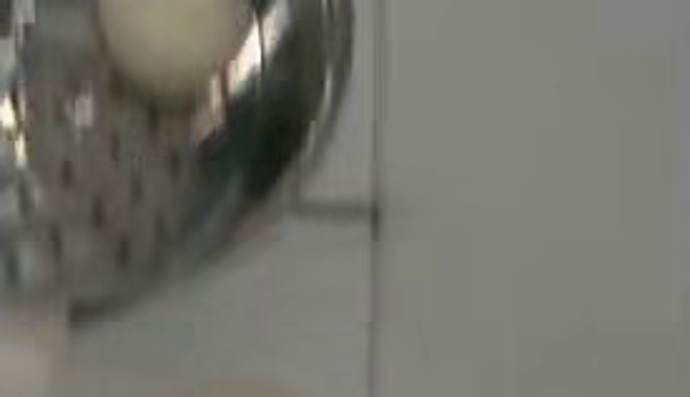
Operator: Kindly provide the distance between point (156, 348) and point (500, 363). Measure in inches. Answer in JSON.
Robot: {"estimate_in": 11.4}
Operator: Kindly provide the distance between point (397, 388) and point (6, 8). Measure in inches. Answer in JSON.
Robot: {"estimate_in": 15.5}
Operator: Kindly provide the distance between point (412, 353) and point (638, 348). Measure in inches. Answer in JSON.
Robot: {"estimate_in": 9.5}
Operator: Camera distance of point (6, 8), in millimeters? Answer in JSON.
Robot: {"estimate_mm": 371}
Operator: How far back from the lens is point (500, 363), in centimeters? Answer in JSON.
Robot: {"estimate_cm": 68.1}
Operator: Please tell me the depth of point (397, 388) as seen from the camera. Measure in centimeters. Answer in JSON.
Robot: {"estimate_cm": 62.7}
